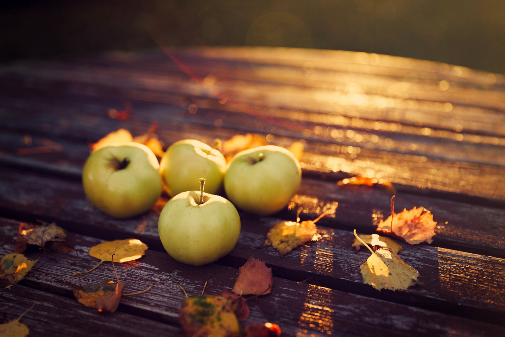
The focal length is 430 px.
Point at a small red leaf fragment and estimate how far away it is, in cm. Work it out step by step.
Location: (253, 279)
Opposite edges: (236, 293), (271, 268)
Size in the image = √((271 - 236)² + (293 - 268)²) = 43 px
Actual size ≈ 3.5 cm
Distance from the camera = focal length × actual size / size in the image = 430 × 3.5 / 43 = 35.0 cm
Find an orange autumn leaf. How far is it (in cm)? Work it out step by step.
Location: (366, 182)
Opposite edges: (337, 181), (394, 186)
Size in the image = √((394 - 337)² + (186 - 181)²) = 57 px
Actual size ≈ 6.4 cm
Distance from the camera = focal length × actual size / size in the image = 430 × 6.4 / 57 = 48.3 cm
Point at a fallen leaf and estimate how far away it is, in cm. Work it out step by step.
Location: (117, 251)
Opposite edges: (74, 273), (146, 245)
Size in the image = √((146 - 74)² + (273 - 245)²) = 77 px
Actual size ≈ 6.9 cm
Distance from the camera = focal length × actual size / size in the image = 430 × 6.9 / 77 = 38.5 cm
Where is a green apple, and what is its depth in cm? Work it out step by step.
Location: (198, 227)
Opposite edges: (158, 228), (240, 226)
Size in the image = √((240 - 158)² + (228 - 226)²) = 82 px
Actual size ≈ 6.7 cm
Distance from the camera = focal length × actual size / size in the image = 430 × 6.7 / 82 = 35.1 cm
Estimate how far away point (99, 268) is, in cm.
36.1
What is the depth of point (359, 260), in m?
0.369
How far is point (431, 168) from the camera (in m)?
0.511
